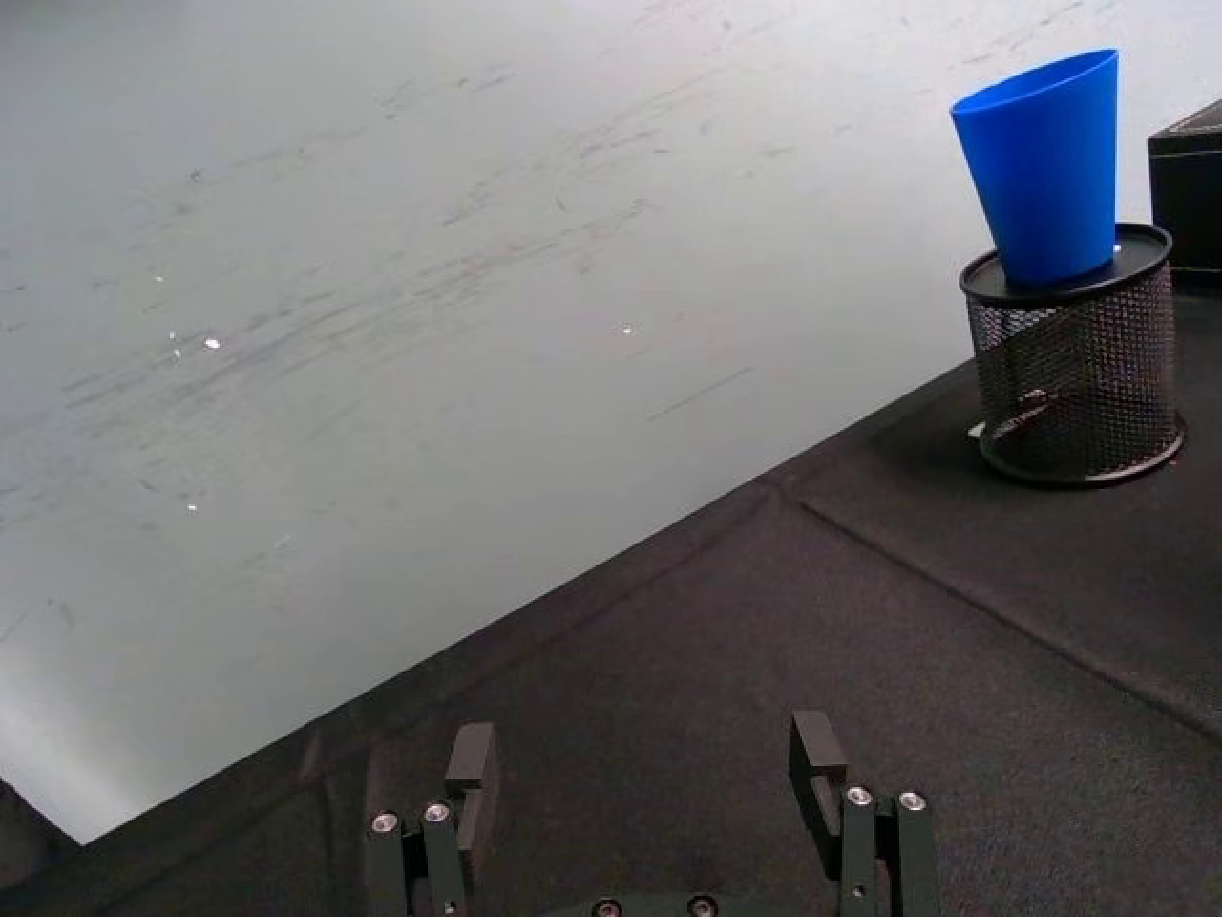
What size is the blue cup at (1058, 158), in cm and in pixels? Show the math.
Real size ≈ 9.4 cm
Opposite edges: (1030, 72), (1095, 268)
Size in pixels = √((1095 − 1030)² + (268 − 72)²) = 206 px
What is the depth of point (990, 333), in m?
0.36
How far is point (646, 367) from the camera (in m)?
0.72
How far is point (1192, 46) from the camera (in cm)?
80.0
